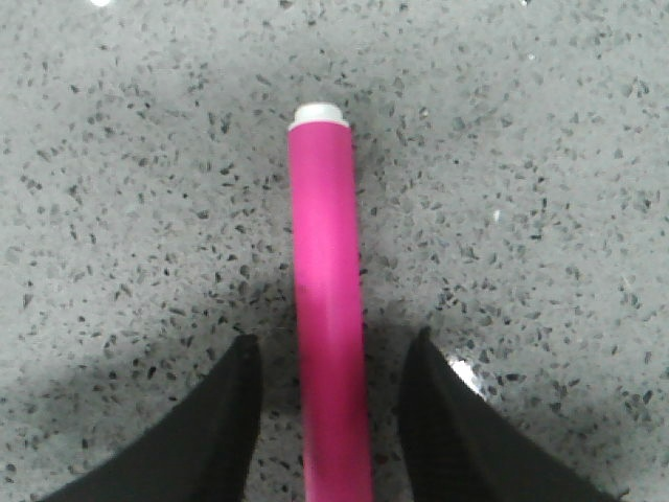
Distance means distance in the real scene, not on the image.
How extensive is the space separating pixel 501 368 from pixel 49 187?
120 mm

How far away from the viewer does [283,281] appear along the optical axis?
128mm

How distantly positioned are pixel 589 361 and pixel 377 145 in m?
0.07

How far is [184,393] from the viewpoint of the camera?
0.408 ft

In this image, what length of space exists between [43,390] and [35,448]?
0.01 meters

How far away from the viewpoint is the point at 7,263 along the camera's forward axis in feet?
0.41

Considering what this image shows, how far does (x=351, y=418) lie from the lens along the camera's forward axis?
0.366 ft

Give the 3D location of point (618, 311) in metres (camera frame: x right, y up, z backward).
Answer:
(0.070, -0.020, -0.129)

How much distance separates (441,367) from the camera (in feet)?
0.33

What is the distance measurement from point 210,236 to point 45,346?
0.153ft

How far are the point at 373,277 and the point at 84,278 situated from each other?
71 mm

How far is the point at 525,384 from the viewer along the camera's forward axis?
0.13 meters

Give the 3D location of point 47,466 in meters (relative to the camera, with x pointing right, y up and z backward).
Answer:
(-0.067, -0.055, -0.122)

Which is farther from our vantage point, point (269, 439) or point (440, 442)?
point (269, 439)

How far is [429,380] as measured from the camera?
94mm

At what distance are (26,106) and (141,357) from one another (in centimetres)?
6.9

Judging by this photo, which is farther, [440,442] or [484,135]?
[484,135]

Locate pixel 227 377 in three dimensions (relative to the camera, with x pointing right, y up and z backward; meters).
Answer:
(-0.019, -0.026, -0.092)

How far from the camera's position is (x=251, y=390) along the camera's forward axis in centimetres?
9.9

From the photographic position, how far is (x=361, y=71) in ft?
0.44
